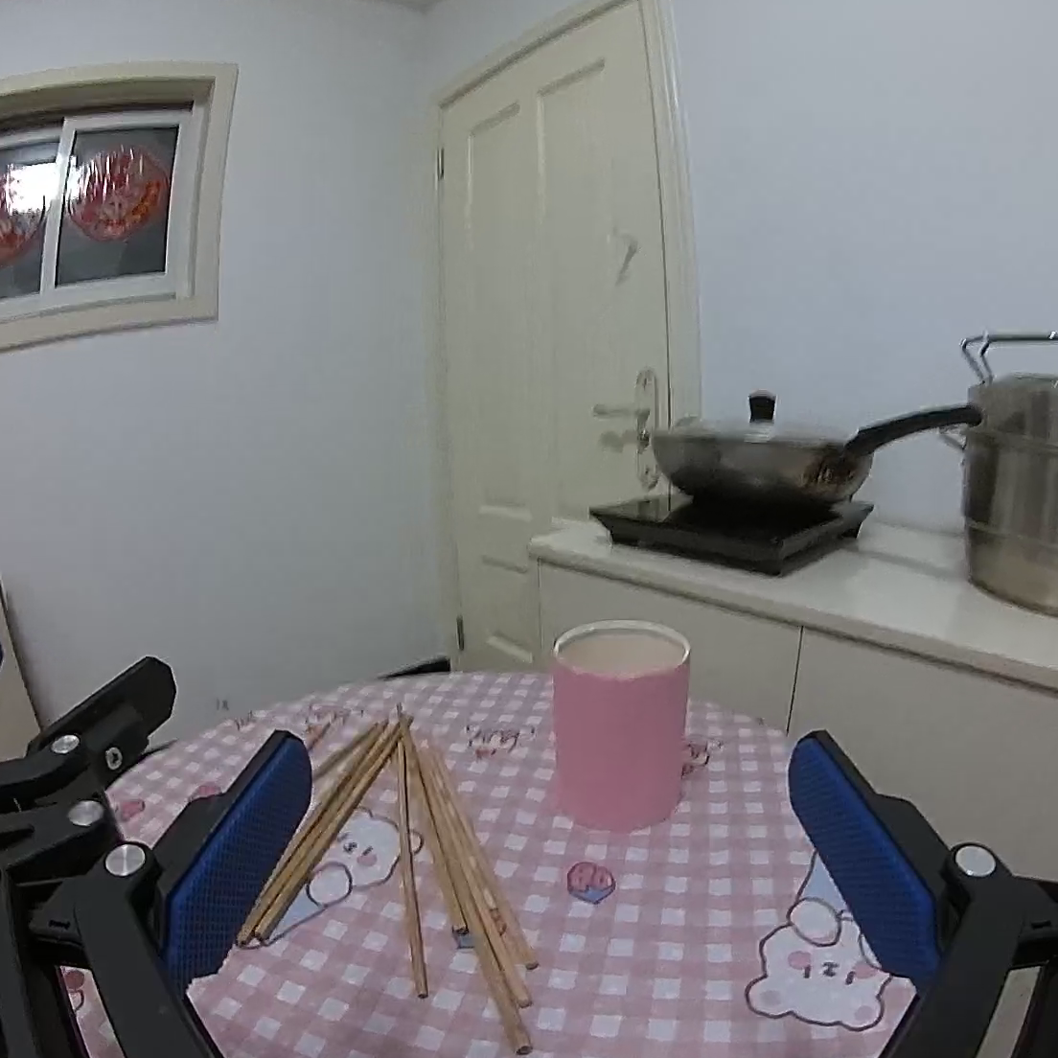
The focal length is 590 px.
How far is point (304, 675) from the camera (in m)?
1.695
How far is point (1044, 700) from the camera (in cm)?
34.6
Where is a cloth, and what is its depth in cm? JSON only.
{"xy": [678, 999], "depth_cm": 20.9}
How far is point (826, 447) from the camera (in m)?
0.617
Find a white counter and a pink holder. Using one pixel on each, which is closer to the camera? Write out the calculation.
White counter: pixel (936, 606), depth ≈ 49.3 cm
Pink holder: pixel (622, 725), depth ≈ 31.2 cm
Compare the depths: 31.2 < 49.3
Closer: pink holder
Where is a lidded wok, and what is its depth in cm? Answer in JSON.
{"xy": [754, 457], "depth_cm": 65.2}
